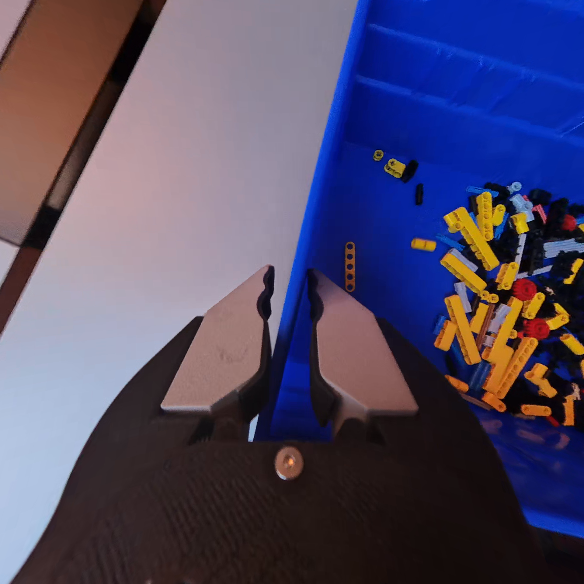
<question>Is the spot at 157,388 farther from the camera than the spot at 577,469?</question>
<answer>no</answer>
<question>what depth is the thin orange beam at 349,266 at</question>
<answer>Looking through the camera, the thin orange beam at 349,266 is about 206 millimetres away.</answer>
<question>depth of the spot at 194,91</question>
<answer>The distance between the lens and the spot at 194,91 is 219 millimetres.</answer>
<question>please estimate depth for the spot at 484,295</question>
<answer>The spot at 484,295 sits 198 millimetres from the camera.</answer>
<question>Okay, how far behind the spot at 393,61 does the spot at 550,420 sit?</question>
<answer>The additional distance from the camera to the spot at 550,420, beyond the spot at 393,61, is 56 millimetres.</answer>
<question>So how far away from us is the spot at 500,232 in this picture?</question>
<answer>The distance between the lens and the spot at 500,232 is 204 millimetres.</answer>
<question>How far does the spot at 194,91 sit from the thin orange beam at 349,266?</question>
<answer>Between the thin orange beam at 349,266 and the spot at 194,91, the distance is 209 millimetres.</answer>
